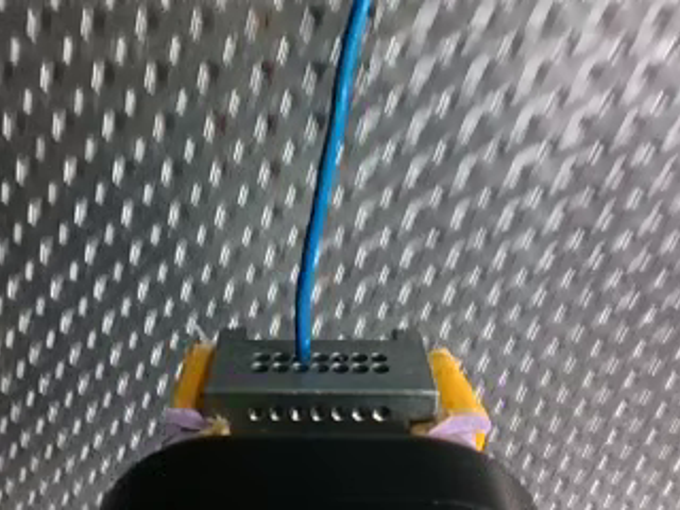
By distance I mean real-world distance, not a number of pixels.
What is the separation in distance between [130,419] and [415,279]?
0.558 ft

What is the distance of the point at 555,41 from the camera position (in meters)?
0.234

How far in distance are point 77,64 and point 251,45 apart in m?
0.066

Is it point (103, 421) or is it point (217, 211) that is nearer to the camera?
point (217, 211)

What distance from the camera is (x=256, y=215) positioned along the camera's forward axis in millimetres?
270

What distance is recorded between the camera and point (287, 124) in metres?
0.249

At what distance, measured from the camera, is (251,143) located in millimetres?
253

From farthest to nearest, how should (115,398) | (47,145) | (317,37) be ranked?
(115,398)
(47,145)
(317,37)

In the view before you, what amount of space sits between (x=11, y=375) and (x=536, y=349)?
0.854 feet

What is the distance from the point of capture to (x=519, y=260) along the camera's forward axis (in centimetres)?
28.2

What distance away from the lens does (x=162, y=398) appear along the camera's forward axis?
1.066ft

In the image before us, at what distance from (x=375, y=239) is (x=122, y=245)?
11.1 cm

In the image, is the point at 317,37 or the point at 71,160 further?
the point at 71,160

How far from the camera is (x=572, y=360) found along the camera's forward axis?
0.311m

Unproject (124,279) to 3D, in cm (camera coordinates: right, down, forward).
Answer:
(-9.8, 1.1, 28.7)

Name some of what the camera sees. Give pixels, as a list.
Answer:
- dark grey connector (319, 381)
- blue cable (324, 192)

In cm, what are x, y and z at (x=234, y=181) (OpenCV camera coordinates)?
(-4.3, -3.0, 26.2)

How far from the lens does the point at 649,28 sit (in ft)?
0.762
